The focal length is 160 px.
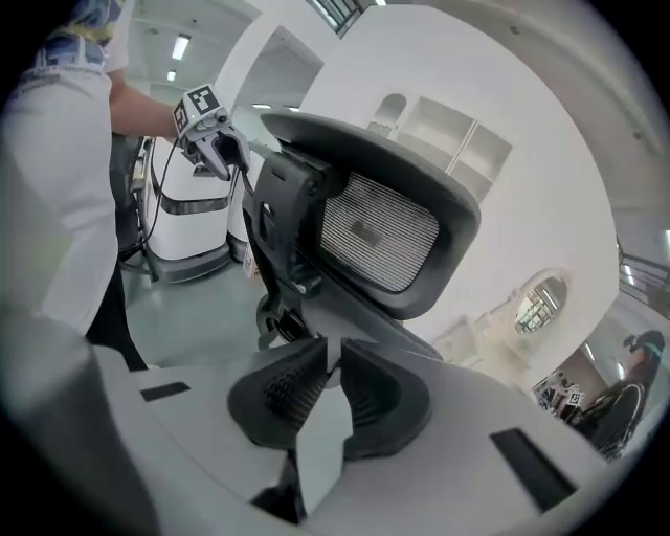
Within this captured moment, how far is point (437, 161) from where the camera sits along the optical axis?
2.900 feet

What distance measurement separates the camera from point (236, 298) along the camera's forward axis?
1048 mm

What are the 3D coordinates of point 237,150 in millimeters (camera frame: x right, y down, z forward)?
(-204, -236, 253)

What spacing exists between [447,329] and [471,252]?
0.703 metres

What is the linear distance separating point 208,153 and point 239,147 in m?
0.067

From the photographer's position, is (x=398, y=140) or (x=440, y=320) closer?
(x=398, y=140)

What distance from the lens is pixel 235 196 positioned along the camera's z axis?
43.88 inches

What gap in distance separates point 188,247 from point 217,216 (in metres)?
0.291

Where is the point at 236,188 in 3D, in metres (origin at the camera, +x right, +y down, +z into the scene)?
(-0.816, -0.617, 1.093)

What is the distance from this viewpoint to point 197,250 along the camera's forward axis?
2.991 ft

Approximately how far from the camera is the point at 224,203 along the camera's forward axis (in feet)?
3.084

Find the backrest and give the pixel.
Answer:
[378,236]

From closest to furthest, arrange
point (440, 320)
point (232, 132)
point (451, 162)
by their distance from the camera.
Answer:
point (232, 132) → point (451, 162) → point (440, 320)

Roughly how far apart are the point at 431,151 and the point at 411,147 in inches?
5.98

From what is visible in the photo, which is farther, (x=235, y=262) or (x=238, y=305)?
(x=235, y=262)

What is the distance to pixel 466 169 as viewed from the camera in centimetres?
75.0

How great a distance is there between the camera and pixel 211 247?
1032 mm

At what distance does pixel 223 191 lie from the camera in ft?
2.866
